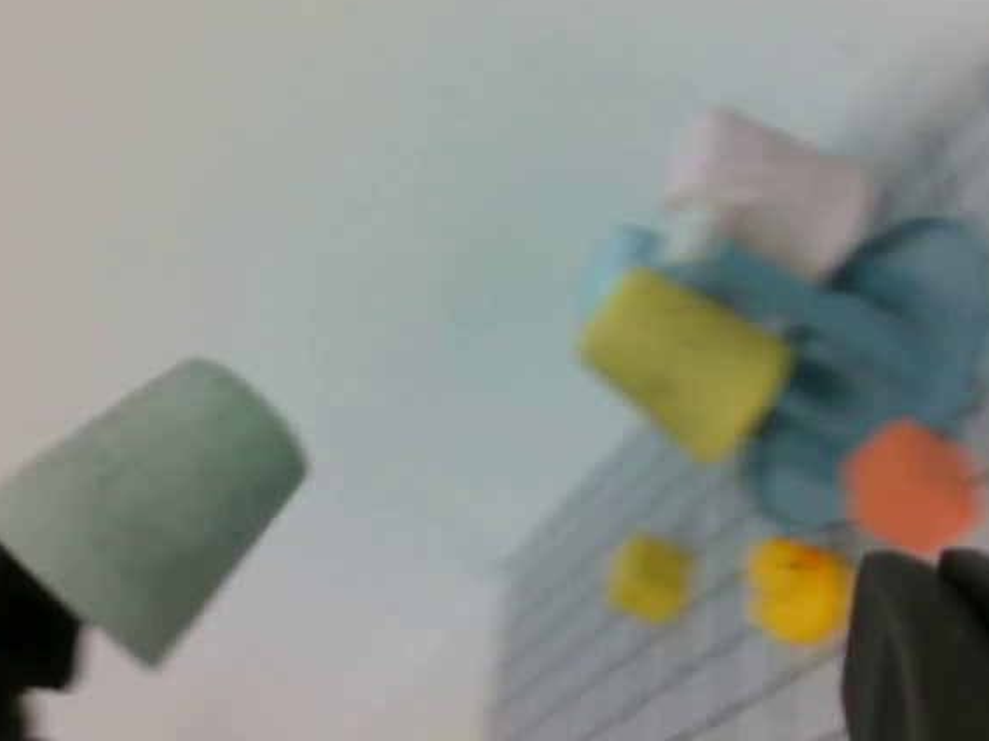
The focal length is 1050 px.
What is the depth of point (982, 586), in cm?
10.2
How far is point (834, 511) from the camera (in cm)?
49.9
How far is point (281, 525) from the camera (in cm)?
102.2
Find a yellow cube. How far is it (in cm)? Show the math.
Pixel: (647, 571)
Opposite edges: (609, 565), (685, 590)
Size in the image = sqrt((685 - 609)^2 + (590 - 565)^2) = 80 px
Real size: about 4.6 cm
Depth = focal length * real size / size in the image = 1050 * 4.6 / 80 = 60.4 cm
